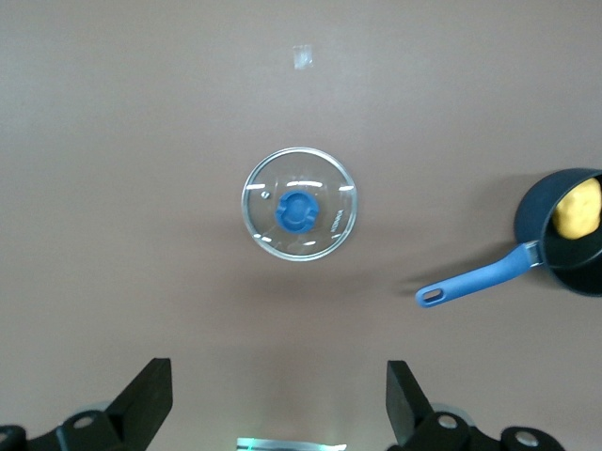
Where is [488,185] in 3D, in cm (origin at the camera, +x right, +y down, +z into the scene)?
(27.2, -6.5, 53.4)

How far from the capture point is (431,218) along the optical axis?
548 millimetres

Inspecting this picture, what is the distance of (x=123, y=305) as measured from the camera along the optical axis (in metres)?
0.60

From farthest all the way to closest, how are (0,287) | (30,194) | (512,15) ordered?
(0,287), (30,194), (512,15)

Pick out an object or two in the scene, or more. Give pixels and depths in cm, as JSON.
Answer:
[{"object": "pot", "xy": [563, 236], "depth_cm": 53.7}]

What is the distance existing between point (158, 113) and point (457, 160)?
43.8cm

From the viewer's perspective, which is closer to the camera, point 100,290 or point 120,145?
point 120,145

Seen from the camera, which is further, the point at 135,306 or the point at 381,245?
the point at 135,306

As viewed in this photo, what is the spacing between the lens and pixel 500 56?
492 mm

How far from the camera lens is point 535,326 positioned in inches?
22.99

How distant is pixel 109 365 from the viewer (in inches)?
24.59

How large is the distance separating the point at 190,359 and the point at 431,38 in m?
0.62

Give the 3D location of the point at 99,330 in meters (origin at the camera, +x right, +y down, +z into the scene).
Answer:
(-0.344, 0.170, 0.609)

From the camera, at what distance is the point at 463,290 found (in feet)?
1.53

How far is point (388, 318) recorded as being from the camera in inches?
23.19

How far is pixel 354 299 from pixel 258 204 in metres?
0.21

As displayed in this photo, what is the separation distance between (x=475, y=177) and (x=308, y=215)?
0.25 m

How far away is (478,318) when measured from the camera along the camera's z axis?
584 mm
